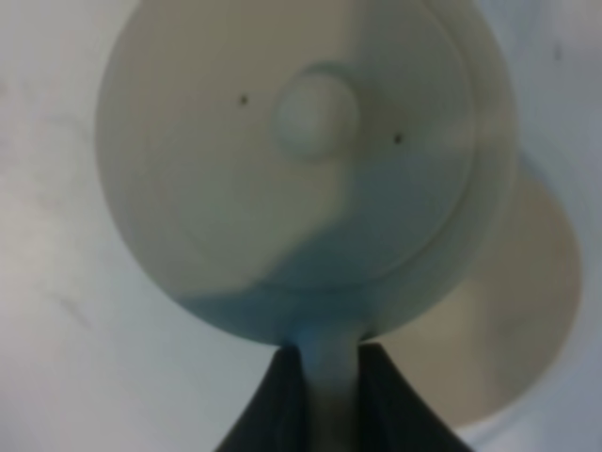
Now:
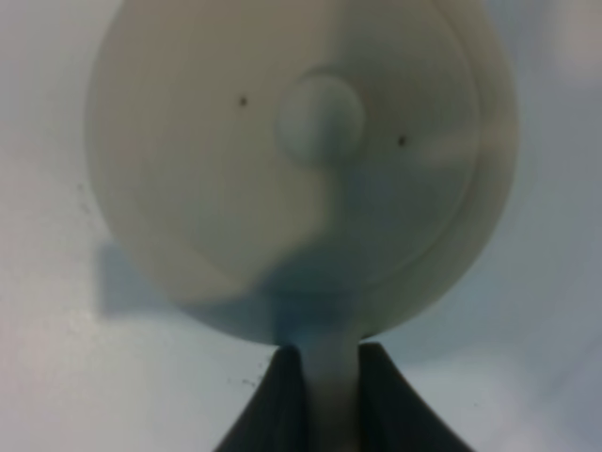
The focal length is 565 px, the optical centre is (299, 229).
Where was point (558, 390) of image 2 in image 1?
out of view
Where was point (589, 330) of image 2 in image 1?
out of view
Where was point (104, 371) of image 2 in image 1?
[226, 407]
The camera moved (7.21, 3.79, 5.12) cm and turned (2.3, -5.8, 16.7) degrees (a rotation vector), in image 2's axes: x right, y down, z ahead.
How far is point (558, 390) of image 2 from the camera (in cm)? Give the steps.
Same point in image 1: out of view, so can't triangulate
Depth by eye: about 17.8 cm
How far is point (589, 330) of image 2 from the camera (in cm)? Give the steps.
Same point in image 1: out of view, so can't triangulate
Depth by eye: about 17.6 cm
